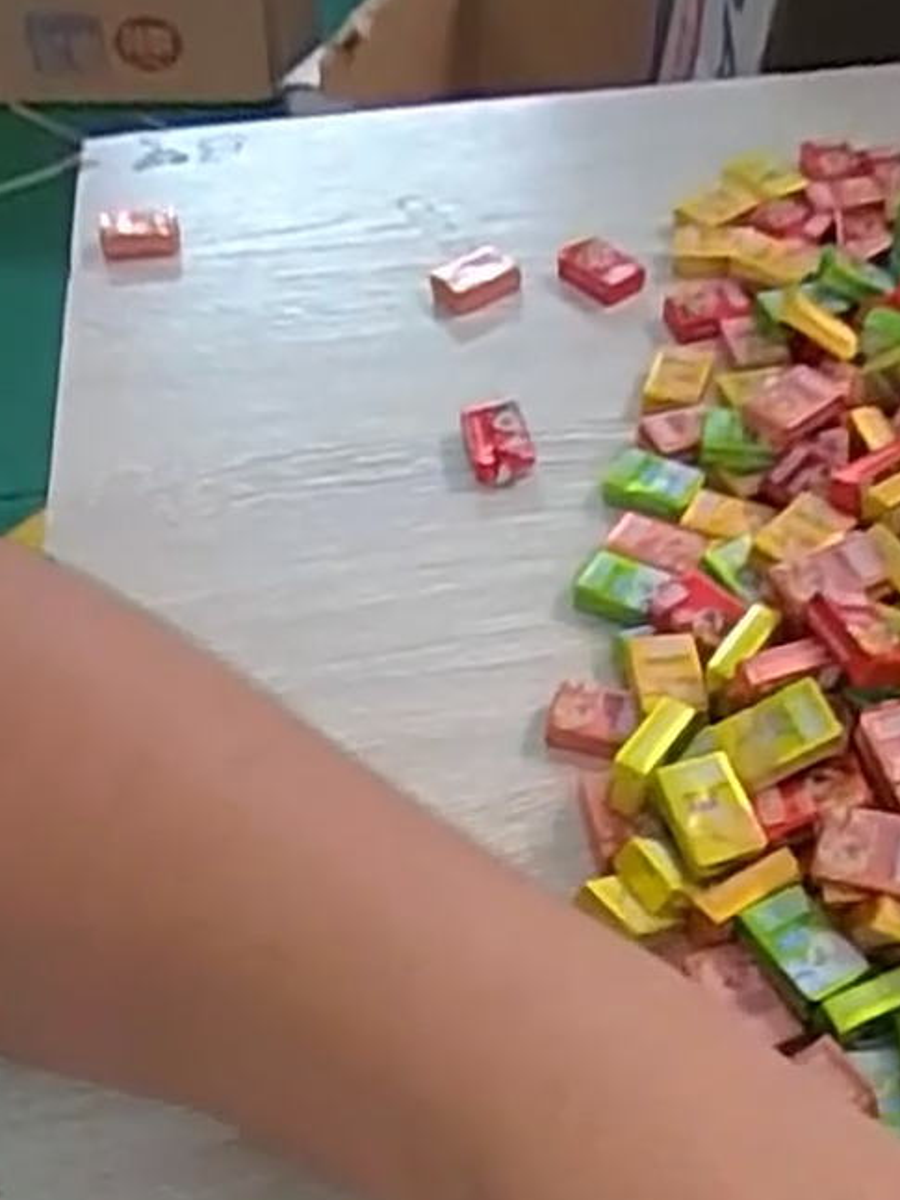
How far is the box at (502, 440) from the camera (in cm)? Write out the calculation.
Endpoints: (497, 402), (497, 489)
Real size ≈ 2.6 cm
Size in the image = 489 − 402 = 87 px
Focal length ≈ 1440 px
Depth = focal length × real size ÷ size in the image = 1440 × 2.6 ÷ 87 = 43.0 cm
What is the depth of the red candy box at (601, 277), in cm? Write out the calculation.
Endpoints: (556, 273), (646, 273)
Real size ≈ 3.0 cm
Size in the image = 646 − 556 = 90 px
Depth = focal length × real size ÷ size in the image = 1440 × 3.0 ÷ 90 = 48.0 cm
